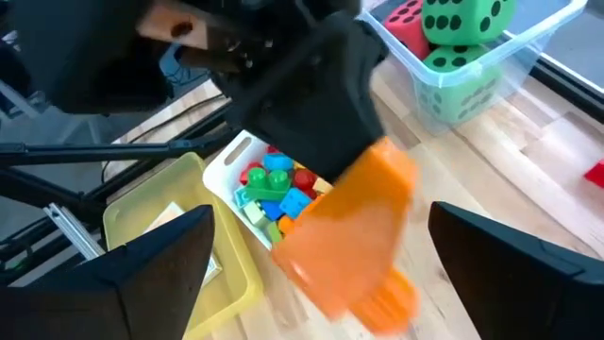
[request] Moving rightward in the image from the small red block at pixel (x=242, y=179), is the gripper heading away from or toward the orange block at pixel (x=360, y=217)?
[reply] toward
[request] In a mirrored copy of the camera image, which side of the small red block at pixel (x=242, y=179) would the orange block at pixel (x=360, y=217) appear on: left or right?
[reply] left
